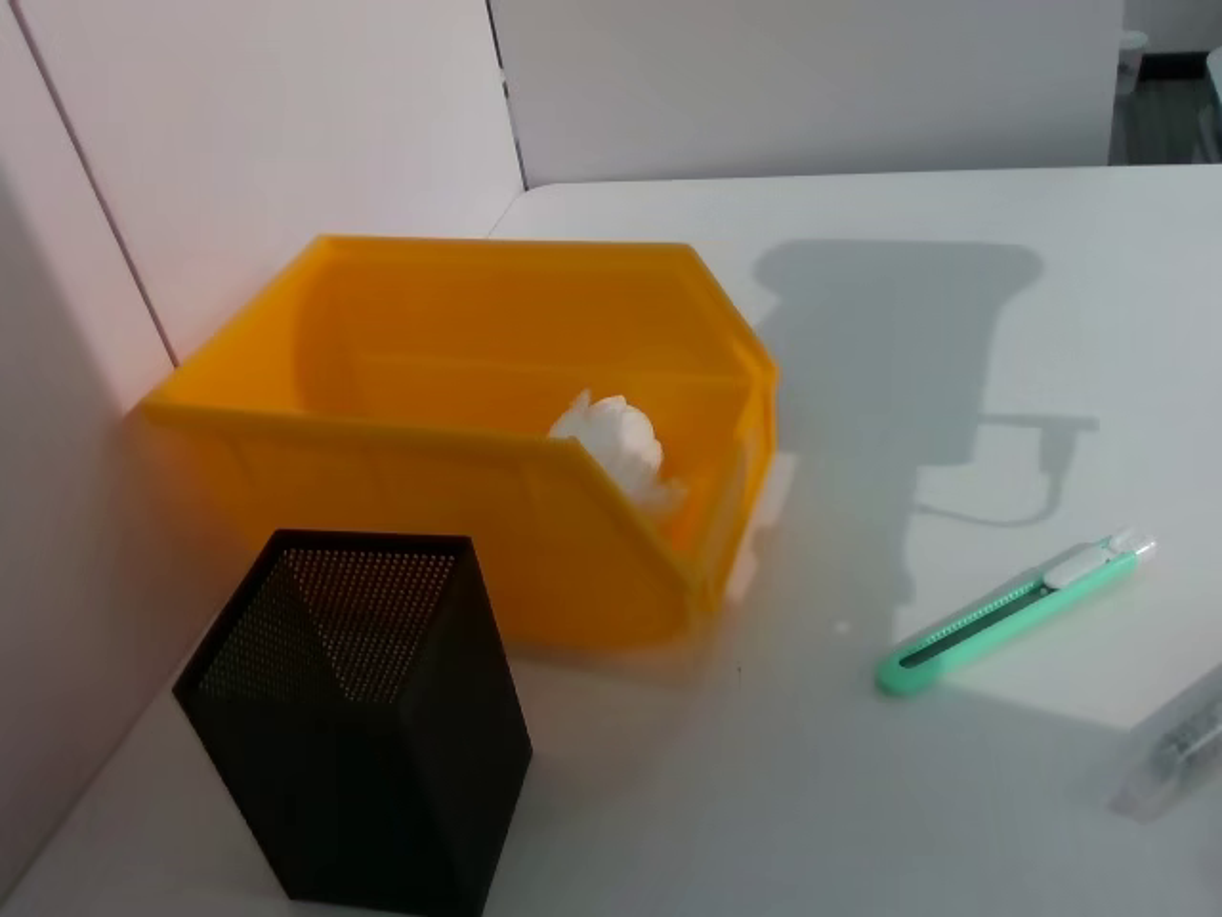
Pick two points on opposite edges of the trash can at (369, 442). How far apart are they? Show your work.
True size ≈ 26.1 cm
Edges: (141, 437), (771, 453)
Size in the image = √((771 - 141)² + (453 - 437)²) = 630 px
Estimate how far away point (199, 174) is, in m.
0.498
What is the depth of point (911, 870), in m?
0.374
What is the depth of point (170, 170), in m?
0.481
